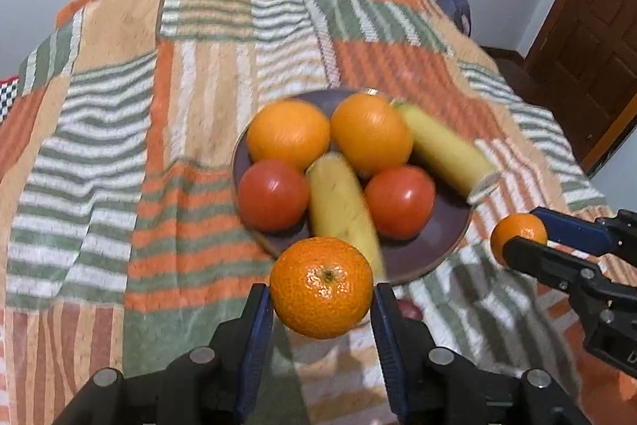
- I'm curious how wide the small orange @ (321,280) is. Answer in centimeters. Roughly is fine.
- Close to 4 centimeters.
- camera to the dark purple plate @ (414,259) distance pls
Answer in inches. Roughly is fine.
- Somewhere near 9 inches.
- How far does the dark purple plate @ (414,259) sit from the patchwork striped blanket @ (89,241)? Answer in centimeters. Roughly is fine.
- I'd say 23 centimeters.
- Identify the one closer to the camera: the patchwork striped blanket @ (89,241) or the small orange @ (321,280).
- It's the small orange.
